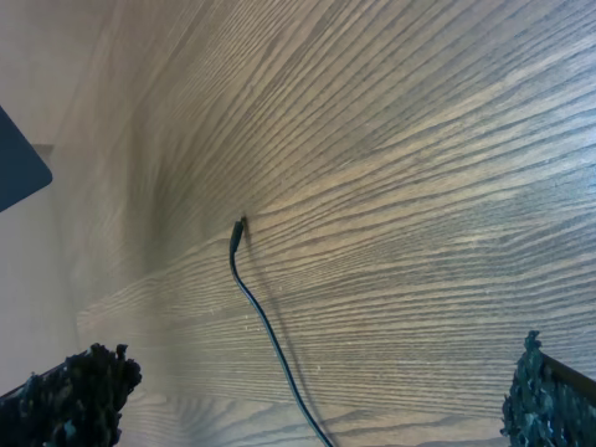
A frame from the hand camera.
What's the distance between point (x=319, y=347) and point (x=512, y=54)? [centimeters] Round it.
Around 23 cm
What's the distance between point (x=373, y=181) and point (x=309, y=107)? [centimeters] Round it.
Around 8 cm
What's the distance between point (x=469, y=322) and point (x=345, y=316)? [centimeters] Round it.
Around 9 cm
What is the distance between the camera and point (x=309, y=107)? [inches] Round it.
Around 11 in
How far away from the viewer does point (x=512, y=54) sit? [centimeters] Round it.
Around 18 cm
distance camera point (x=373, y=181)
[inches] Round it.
Around 10 in
